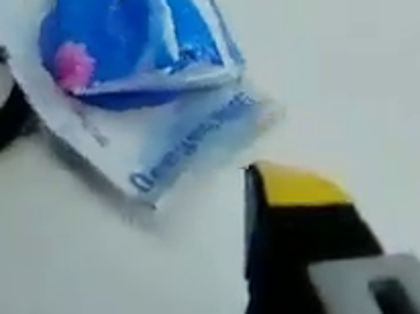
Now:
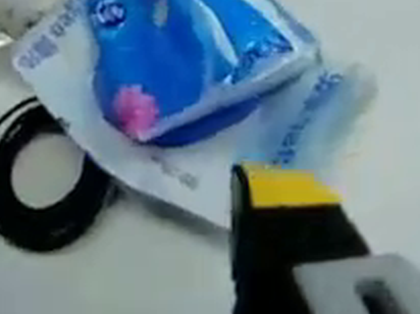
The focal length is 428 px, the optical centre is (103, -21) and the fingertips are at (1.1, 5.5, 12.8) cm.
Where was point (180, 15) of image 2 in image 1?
out of view
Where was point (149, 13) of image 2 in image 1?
out of view
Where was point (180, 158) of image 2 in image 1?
[100, 119]
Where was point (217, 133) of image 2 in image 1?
[135, 109]
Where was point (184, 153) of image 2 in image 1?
[104, 116]
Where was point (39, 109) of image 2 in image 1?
out of view
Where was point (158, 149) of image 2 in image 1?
[82, 105]
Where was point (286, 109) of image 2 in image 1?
[198, 109]
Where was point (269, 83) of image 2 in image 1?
[194, 85]
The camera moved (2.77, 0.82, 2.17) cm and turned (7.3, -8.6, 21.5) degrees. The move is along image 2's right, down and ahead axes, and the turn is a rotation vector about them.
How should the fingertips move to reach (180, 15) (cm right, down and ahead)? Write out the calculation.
Same point in image 1: out of view, so can't triangulate
Depth by eye ~ 23.6 cm
Right of the camera = (x - centre x) * depth / focal length = (180 - 103) * 23.6 / 428 = 4.2 cm
Down from the camera = (y - centre y) * depth / focal length = (15 - (-21)) * 23.6 / 428 = 2.0 cm
From the fingertips = (right, down, depth) - fingertips = (4.2, 2.0, 23.6) - (1.1, 5.5, 12.8) = (3.1, -3.5, 10.8) cm
Would the fingertips close on that exact spot? no
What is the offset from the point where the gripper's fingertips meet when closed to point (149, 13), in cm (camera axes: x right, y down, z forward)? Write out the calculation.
Same point in image 1: out of view, so can't triangulate
Depth by eye ~ 27.2 cm
Right of the camera = (x - centre x) * depth / focal length = (149 - 103) * 27.2 / 428 = 2.9 cm
Down from the camera = (y - centre y) * depth / focal length = (13 - (-21)) * 27.2 / 428 = 2.2 cm
From the fingertips = (right, down, depth) - fingertips = (2.9, 2.2, 27.2) - (1.1, 5.5, 12.8) = (1.8, -3.3, 14.4) cm
Would the fingertips close on that exact spot? no
